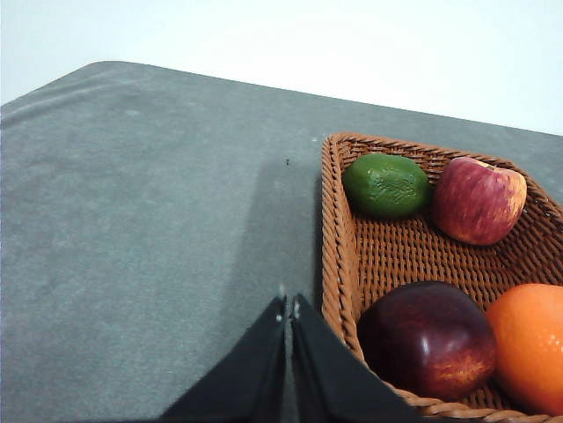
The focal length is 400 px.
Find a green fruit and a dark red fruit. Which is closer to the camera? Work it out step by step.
Green fruit: at (385, 185), depth ≈ 34.1 cm
Dark red fruit: at (428, 339), depth ≈ 19.0 cm
Depths: 19.0 < 34.1
Closer to the camera: dark red fruit
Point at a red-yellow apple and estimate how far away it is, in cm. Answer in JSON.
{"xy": [478, 200], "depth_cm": 32.2}
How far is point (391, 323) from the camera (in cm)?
20.1
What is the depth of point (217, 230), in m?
0.342
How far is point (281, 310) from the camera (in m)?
0.113
